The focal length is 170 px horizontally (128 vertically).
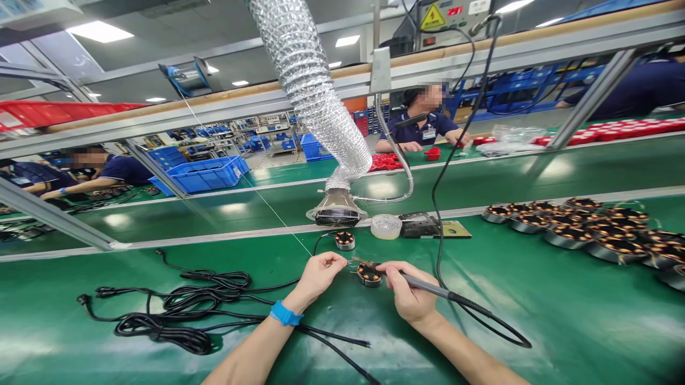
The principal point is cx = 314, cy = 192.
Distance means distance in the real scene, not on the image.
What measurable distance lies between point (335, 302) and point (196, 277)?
0.37 m

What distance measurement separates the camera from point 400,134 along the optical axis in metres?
1.23

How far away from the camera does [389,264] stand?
0.27 metres

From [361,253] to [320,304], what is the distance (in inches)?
7.08

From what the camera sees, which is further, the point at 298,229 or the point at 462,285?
the point at 298,229

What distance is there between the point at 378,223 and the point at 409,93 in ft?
3.94

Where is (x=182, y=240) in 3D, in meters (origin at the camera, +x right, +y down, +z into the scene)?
(-0.520, 0.252, 0.659)

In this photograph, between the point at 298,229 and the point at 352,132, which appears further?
the point at 298,229

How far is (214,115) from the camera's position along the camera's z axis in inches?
13.51

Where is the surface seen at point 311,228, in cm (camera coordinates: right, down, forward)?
(-1.0, 17.3, 59.8)

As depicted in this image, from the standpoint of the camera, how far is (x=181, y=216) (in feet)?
3.82

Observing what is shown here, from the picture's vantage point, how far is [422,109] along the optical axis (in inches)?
44.64

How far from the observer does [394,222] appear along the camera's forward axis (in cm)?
50.7

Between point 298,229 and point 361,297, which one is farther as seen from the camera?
point 298,229

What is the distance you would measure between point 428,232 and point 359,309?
321 millimetres

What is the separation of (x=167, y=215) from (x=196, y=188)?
38.8 cm

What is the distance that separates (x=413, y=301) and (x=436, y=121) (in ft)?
4.91

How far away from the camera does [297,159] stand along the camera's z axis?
11.874ft

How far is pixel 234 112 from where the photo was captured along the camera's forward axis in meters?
0.35

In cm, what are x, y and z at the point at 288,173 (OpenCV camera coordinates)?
(-17.7, -17.5, 116.9)

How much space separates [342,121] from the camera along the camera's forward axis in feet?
0.98
